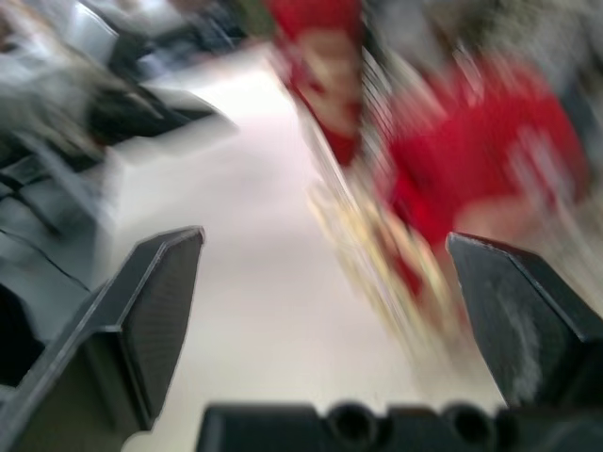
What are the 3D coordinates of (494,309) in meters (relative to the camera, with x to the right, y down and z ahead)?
(0.043, 0.018, 0.081)

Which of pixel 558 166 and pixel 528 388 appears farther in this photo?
pixel 558 166

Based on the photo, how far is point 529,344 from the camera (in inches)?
2.71

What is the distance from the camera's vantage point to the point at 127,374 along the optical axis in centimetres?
6.5

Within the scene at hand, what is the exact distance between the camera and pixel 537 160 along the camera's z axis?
0.138 metres

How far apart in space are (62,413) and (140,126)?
0.894 feet

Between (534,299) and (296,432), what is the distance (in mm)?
51

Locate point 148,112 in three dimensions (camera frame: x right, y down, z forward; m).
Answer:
(-0.119, -0.088, 0.287)

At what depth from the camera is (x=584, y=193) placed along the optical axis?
14.3cm

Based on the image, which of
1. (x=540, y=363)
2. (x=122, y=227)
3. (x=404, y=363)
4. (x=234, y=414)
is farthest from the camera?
(x=122, y=227)

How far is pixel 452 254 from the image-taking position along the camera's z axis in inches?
3.97

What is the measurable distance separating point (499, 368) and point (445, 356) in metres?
0.175

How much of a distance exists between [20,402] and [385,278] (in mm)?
151

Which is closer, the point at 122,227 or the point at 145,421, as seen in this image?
the point at 145,421

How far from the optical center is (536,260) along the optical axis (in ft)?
0.246

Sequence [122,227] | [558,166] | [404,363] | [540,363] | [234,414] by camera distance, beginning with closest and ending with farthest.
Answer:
[234,414]
[540,363]
[558,166]
[404,363]
[122,227]

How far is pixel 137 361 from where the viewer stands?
0.212 ft

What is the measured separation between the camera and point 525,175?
140 mm

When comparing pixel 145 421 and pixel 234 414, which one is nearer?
pixel 234 414

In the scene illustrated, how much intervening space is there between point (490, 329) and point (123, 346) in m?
0.075

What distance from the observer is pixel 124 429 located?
0.222 feet

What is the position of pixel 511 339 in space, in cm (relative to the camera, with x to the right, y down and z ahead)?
(4.3, 2.3, 7.4)
